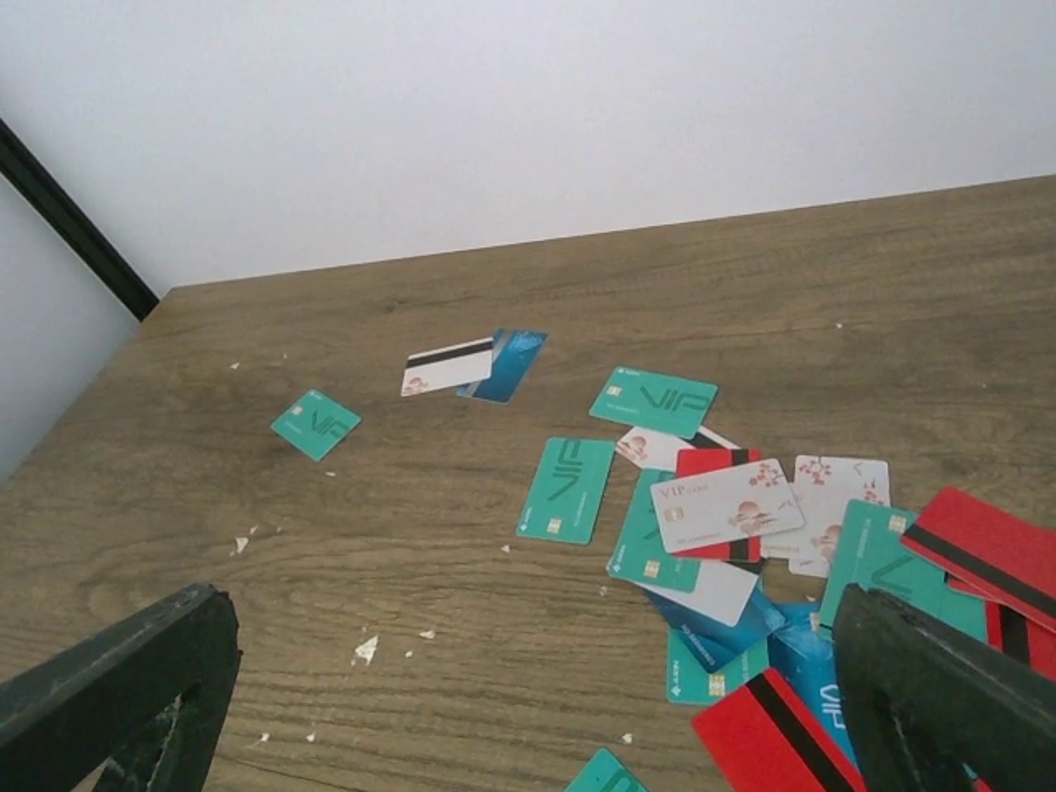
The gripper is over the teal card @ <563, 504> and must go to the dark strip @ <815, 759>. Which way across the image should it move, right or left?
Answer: right
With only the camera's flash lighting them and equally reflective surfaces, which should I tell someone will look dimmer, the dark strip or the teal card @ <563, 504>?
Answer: the teal card
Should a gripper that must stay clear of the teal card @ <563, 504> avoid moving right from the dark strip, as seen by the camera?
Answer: no
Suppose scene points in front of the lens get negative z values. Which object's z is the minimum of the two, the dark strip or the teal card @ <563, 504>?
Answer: the teal card
